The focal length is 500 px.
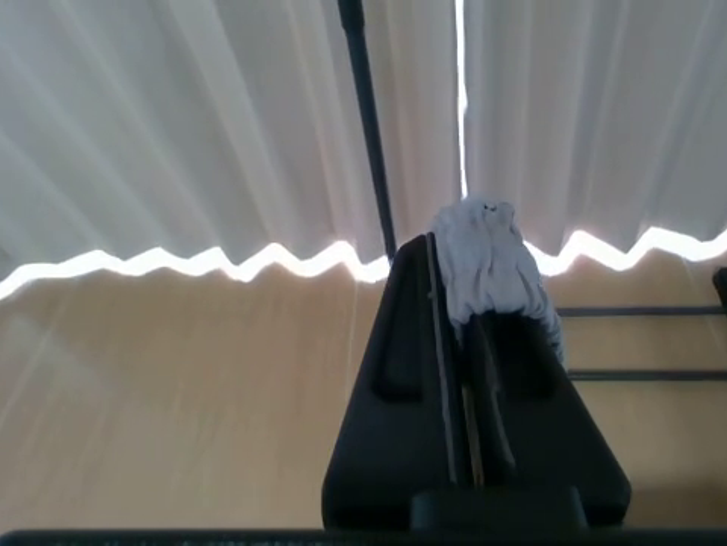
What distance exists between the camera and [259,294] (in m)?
1.311

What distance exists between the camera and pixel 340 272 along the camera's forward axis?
4.306 feet

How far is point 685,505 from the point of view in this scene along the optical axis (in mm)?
849

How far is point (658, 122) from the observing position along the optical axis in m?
0.906

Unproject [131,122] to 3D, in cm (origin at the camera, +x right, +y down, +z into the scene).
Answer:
(-48.3, -31.5, 106.3)

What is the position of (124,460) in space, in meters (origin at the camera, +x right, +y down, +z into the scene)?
(-0.516, 0.406, 1.104)

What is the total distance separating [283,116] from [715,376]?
1.050m

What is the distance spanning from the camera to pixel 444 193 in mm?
1120

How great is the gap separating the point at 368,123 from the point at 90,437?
96.9 centimetres

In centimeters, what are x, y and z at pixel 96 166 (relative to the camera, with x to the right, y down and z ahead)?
(-60.8, -24.4, 116.9)

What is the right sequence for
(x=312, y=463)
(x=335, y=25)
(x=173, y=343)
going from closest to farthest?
1. (x=335, y=25)
2. (x=312, y=463)
3. (x=173, y=343)

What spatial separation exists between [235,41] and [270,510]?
888 mm

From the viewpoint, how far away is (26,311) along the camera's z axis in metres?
1.413

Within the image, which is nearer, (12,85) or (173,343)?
(12,85)

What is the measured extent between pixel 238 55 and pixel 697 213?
1.055 meters

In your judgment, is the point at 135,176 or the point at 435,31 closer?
the point at 435,31

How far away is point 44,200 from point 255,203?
52.2cm

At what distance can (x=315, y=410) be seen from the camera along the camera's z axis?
42.92 inches

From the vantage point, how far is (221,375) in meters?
1.187

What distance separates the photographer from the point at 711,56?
79.7 cm

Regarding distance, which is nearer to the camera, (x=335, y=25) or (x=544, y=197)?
(x=335, y=25)

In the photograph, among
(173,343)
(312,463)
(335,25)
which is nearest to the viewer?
(335,25)

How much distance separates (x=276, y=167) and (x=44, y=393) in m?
0.789
